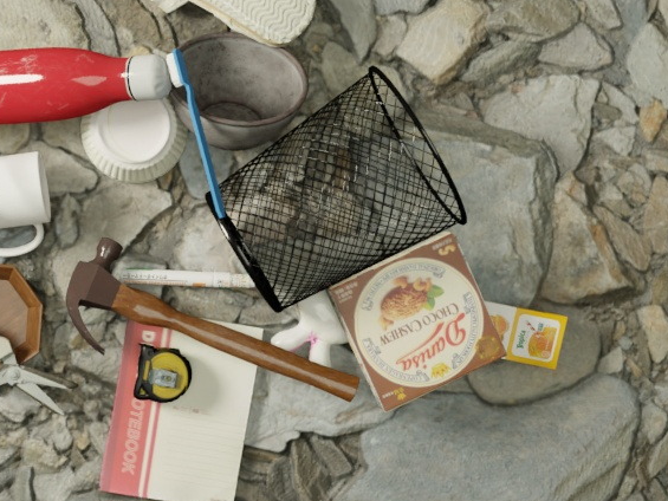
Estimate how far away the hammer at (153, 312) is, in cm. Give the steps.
Edges: (94, 256), (351, 401)
True span across the view ~ 31.2 cm
Apparent span = sqrt((351 - 94)**2 + (401 - 256)**2) = 295 px
Focal length ~ 1080 px
Depth = focal length * true span / apparent span = 1080 * 31.2 / 295 = 114.2 cm
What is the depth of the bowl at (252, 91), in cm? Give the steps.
Edges: (189, 78), (307, 78)
True span across the view ~ 12.1 cm
Apparent span = 307 - 189 = 118 px
Depth = focal length * true span / apparent span = 1080 * 12.1 / 118 = 110.7 cm
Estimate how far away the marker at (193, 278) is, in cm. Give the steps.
Edges: (115, 276), (253, 281)
True span across the view ~ 14.9 cm
Apparent span = sqrt((253 - 115)**2 + (281 - 276)**2) = 138 px
Depth = focal length * true span / apparent span = 1080 * 14.9 / 138 = 116.6 cm
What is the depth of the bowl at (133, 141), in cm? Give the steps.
Edges: (81, 140), (187, 140)
True span across the view ~ 11.0 cm
Apparent span = 187 - 81 = 106 px
Depth = focal length * true span / apparent span = 1080 * 11.0 / 106 = 112.1 cm
